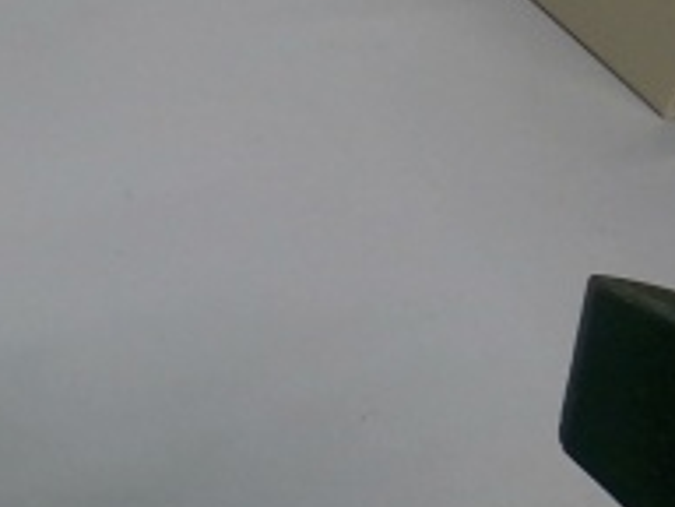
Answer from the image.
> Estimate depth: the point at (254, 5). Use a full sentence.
The point at (254, 5) has a depth from the camera of 10.6 inches.
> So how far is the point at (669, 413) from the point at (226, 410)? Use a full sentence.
Going straight from the point at (669, 413) to the point at (226, 410) covers 3.5 inches.
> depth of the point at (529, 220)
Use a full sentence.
The distance between the lens and the point at (529, 220) is 9.3 inches.
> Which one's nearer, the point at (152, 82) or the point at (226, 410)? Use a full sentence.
Of the point at (152, 82) and the point at (226, 410), the shallower in depth is the point at (226, 410).
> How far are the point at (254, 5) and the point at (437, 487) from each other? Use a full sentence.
The estimated distance from the point at (437, 487) to the point at (254, 5) is 7.0 inches.
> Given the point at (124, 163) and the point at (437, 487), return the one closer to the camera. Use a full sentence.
From the camera's viewpoint, the closer of the point at (124, 163) and the point at (437, 487) is the point at (437, 487).
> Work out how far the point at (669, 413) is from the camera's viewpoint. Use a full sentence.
The estimated depth of the point at (669, 413) from the camera is 3.6 inches.
